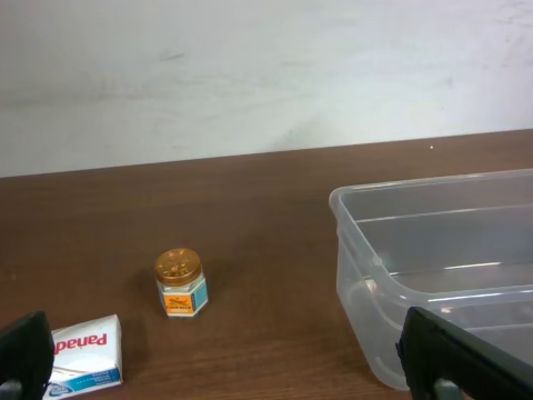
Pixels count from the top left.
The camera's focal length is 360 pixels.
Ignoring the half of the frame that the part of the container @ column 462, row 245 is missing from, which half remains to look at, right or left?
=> right
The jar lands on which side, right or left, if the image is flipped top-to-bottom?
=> left
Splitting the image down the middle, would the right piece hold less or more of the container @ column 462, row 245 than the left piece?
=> more
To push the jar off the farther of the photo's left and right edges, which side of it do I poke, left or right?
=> left
